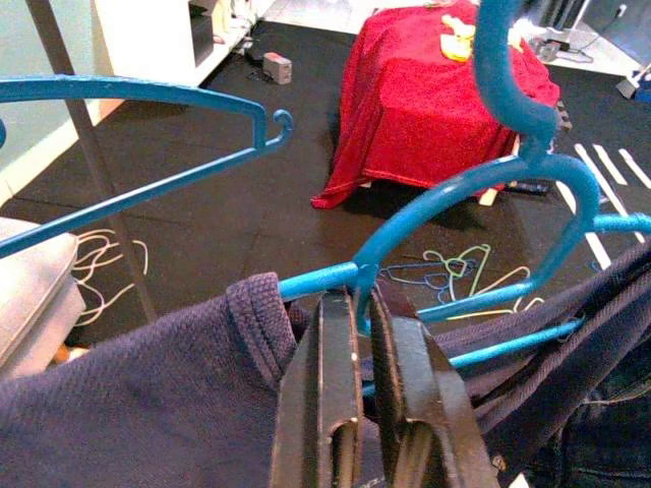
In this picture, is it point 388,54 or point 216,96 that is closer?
point 216,96

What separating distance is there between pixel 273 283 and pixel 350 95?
154.6 cm

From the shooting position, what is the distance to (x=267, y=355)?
0.302 ft

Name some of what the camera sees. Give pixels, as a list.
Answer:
- blue hanger [434,199]

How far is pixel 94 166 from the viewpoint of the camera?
1.513ft

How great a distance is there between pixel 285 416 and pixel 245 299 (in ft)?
0.102

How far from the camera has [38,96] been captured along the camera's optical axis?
14.3 cm

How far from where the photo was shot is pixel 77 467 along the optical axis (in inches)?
4.48

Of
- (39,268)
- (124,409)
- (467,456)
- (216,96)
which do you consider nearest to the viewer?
(467,456)

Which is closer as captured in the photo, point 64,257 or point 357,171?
point 64,257

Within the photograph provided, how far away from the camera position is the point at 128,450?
0.119 m

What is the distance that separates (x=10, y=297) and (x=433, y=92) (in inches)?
42.65

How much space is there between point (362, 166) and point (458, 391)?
3.949ft

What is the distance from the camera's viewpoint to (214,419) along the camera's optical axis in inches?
4.46

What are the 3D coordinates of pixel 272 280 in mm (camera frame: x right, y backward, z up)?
(-13, -93, -9)

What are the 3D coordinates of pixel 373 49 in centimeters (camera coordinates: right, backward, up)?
(15.0, -136.9, 65.1)

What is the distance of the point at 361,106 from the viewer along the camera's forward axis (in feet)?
3.968

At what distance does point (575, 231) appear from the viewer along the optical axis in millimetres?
138
